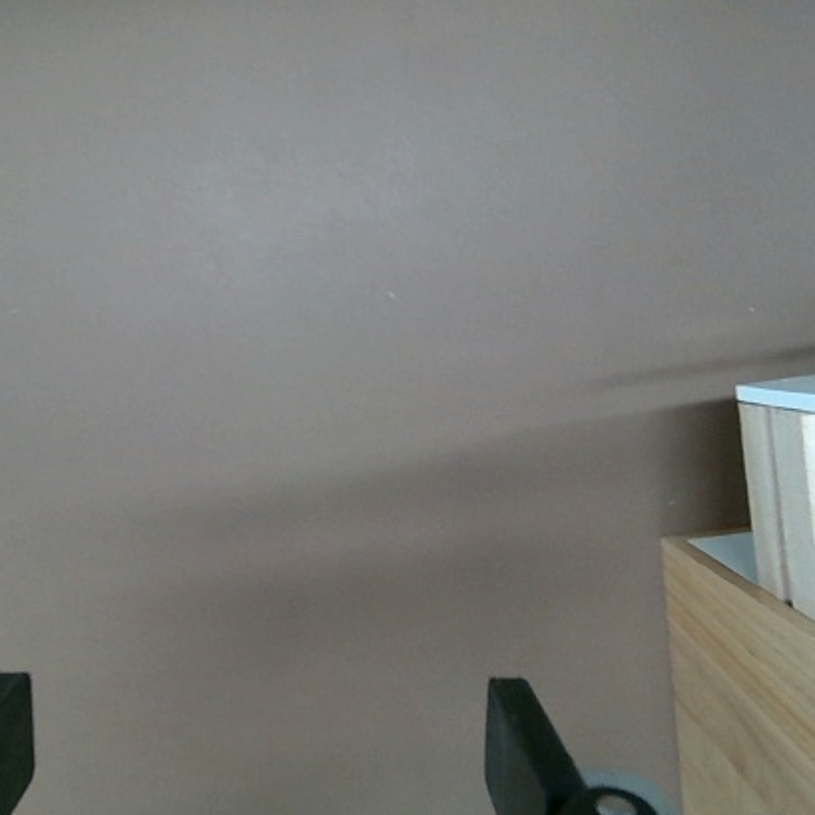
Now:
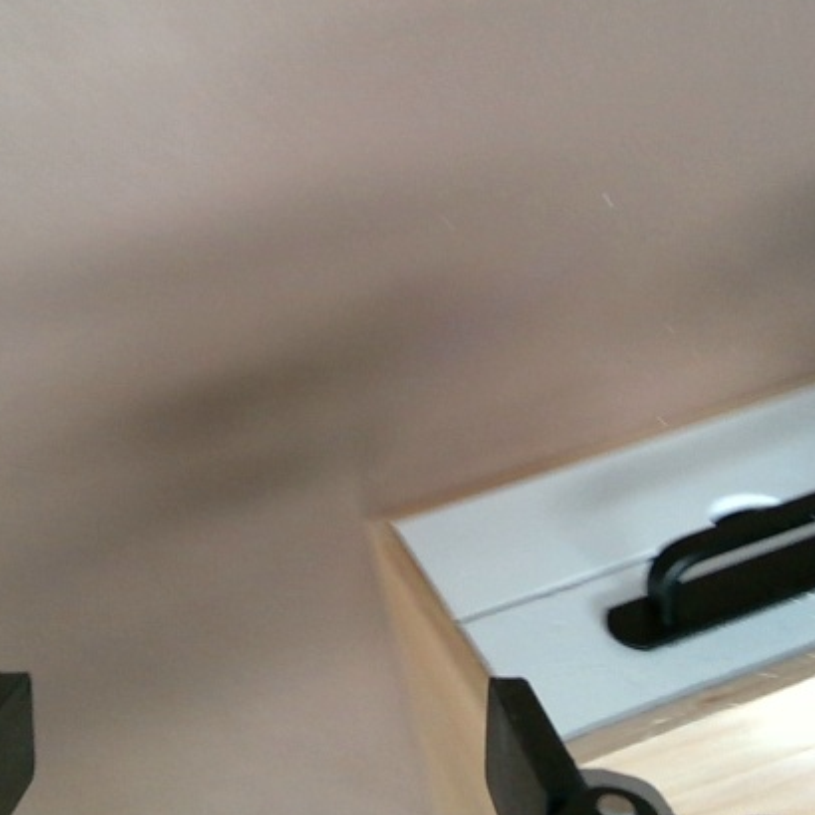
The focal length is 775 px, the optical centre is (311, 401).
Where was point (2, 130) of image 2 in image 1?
[458, 205]
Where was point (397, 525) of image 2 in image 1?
[687, 539]
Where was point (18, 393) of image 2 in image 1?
[425, 382]
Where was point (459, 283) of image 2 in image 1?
[761, 352]
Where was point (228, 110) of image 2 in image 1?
[606, 207]
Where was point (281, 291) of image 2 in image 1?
[623, 338]
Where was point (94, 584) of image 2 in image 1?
[443, 542]
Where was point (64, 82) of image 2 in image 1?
[503, 179]
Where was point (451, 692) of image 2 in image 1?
[753, 637]
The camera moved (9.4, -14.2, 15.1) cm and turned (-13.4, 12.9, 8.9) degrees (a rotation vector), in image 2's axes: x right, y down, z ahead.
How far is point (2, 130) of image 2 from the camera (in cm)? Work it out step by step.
Match in image 1: (458, 205)
Lens distortion: small
With the camera's turn undone = (458, 205) rotated by (13.4, -12.9, -8.9) degrees = (238, -9)
Parallax in x = 238 - 2 = 236 px
Pixels from centre = 238 - 311 = -73 px
Depth = (focal length · move right - pixels from centre · move ahead) / parallax = (775 · 9.4 - (-73) · 15.1) / 236 = (7285 - (-1102.3)) / 236 = 8387.3 / 236 = 35.5 cm
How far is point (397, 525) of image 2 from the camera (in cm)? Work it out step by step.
Match in image 1: (687, 539)
Lens distortion: small
With the camera's turn undone = (687, 539) rotated by (13.4, -12.9, -8.9) degrees = (490, 311)
Parallax in y = 311 - 525 = -214 px
Pixels from centre = 311 - 401 = -90 px
Depth = (focal length · move down - pixels from centre · move ahead) / parallax = (775 · (-14.2) - (-90) · 15.1) / (-214) = (-11005 - (-1359)) / (-214) = -9646 / (-214) = 45.1 cm
